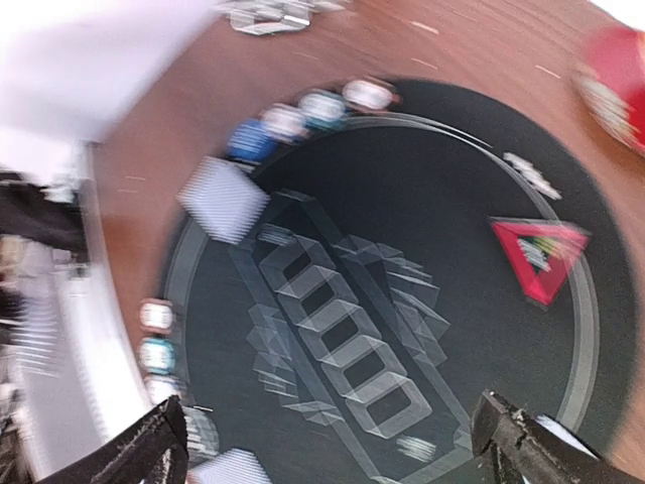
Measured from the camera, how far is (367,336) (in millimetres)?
265

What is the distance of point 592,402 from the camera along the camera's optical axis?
0.180m

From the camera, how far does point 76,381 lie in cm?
42.5

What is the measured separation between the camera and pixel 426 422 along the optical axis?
228mm

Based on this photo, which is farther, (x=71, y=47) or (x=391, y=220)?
(x=71, y=47)

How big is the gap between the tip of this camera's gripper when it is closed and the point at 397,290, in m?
0.180

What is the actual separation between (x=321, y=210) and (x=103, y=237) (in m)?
0.384

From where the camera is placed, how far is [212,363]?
0.319 metres

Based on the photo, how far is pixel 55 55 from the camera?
1.364ft

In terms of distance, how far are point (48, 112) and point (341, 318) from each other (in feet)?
2.209

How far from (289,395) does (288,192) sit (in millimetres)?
190

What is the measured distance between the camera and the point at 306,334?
0.286 meters

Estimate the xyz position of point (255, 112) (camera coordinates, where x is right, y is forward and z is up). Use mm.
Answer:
(-85, 381, 150)

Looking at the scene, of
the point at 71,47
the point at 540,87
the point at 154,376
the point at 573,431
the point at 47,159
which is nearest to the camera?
the point at 573,431

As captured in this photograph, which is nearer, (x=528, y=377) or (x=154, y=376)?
(x=528, y=377)

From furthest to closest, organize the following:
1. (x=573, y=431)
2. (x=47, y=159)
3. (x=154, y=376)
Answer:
(x=47, y=159) > (x=154, y=376) > (x=573, y=431)

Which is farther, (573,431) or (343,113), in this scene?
(343,113)

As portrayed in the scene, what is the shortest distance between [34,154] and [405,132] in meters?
0.732

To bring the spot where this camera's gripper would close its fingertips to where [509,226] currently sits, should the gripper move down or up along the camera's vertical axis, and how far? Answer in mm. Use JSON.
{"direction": "up", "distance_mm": 65}

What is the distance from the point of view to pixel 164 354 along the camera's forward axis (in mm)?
336

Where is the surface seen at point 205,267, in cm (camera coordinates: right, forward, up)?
(-13.1, 35.0, -3.0)

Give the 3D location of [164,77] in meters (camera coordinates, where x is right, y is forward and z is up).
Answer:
(-0.286, 0.508, 0.284)

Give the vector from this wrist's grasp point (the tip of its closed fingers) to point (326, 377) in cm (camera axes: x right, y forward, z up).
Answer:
(-0.3, 17.7, -6.1)

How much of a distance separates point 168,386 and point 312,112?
1.075ft

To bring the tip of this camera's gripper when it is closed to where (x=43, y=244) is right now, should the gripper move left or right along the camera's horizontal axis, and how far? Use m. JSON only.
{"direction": "left", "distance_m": 0.153}

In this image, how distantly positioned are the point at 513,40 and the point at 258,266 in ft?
1.134

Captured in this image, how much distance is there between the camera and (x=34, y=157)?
528 millimetres
